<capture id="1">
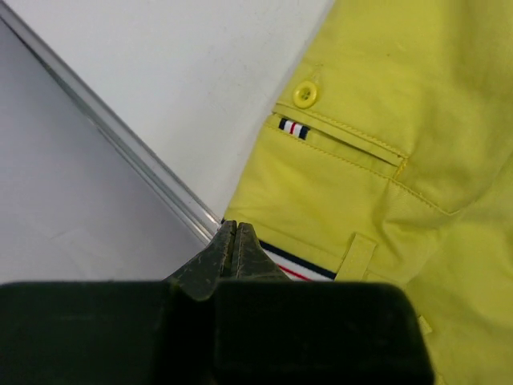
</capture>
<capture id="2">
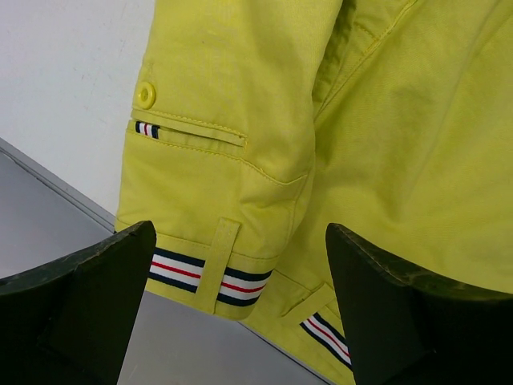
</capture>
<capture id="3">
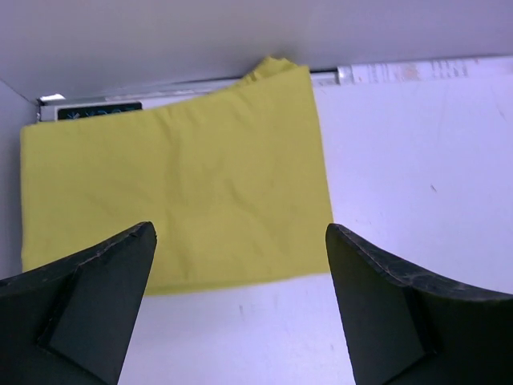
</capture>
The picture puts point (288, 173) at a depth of 16.4 inches.
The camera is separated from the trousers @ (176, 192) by 15.8 inches.
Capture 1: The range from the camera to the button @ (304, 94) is 7.1 inches.
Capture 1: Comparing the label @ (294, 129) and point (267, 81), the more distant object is point (267, 81).
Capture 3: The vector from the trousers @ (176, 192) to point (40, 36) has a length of 8.7 inches.
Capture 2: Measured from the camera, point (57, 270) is 3.5 inches away.
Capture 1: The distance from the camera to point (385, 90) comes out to 6.5 inches.
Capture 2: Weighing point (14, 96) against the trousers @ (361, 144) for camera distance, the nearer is the trousers @ (361, 144).
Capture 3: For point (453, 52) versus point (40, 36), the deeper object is point (453, 52).
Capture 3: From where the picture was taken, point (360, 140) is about 17.7 inches away.
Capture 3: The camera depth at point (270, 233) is 15.8 inches.
